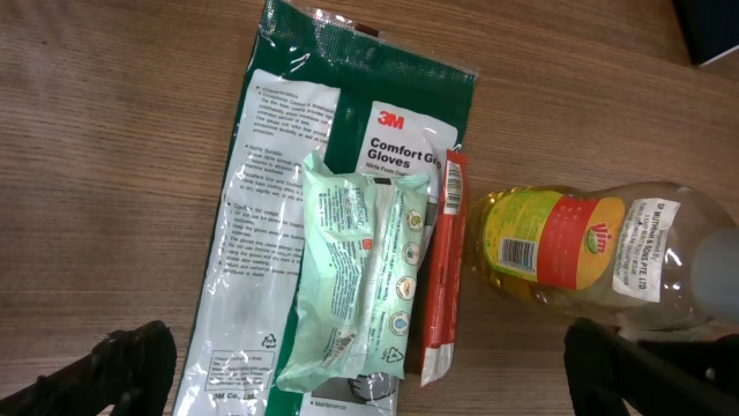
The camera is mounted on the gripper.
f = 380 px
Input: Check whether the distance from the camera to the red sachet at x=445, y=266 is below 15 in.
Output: Yes
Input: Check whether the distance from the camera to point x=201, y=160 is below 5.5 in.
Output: No
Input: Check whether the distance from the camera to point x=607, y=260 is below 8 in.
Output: Yes
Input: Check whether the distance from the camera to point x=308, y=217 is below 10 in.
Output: Yes
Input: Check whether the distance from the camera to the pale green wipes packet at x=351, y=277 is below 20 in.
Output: Yes
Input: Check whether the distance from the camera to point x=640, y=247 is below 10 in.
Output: Yes
